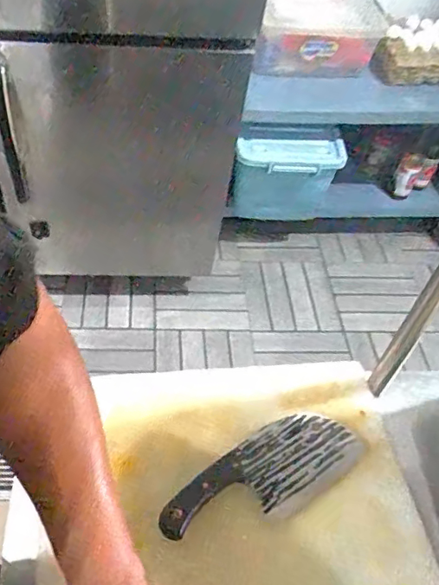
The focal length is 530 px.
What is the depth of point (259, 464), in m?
0.565
